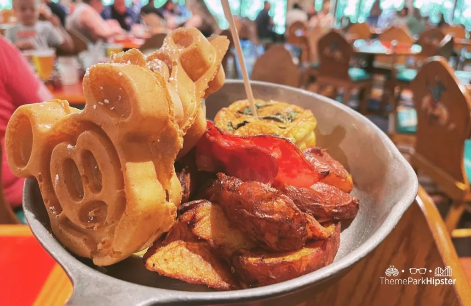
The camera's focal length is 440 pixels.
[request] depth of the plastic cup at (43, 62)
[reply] 1966 mm.
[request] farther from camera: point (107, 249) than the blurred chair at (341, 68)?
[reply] No.
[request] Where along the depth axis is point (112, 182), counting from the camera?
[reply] 673 mm.
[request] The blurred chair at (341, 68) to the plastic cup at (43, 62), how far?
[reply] 2389 mm.
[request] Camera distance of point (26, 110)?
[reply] 737 mm.
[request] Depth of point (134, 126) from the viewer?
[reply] 643 mm.
